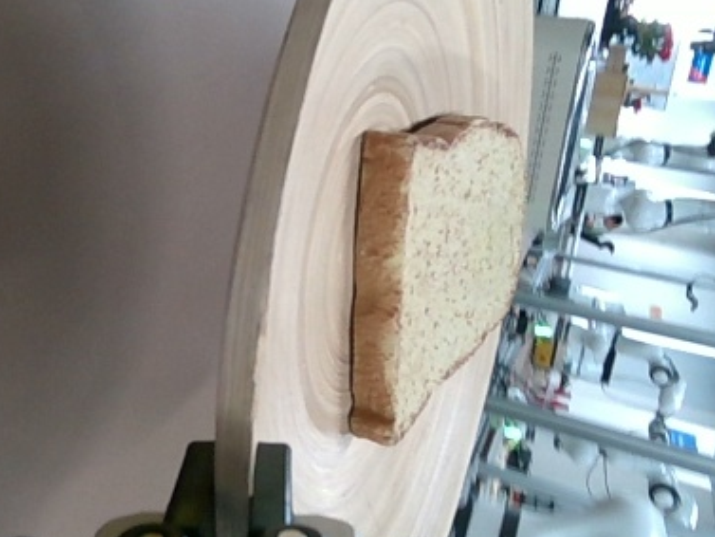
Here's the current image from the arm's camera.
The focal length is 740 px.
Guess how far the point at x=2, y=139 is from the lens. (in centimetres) 28.3
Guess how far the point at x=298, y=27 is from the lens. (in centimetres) 14.1
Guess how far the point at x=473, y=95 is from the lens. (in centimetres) 31.3
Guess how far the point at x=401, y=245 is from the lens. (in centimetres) 25.3
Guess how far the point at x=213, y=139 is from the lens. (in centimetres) 44.3
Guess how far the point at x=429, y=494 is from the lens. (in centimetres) 32.4
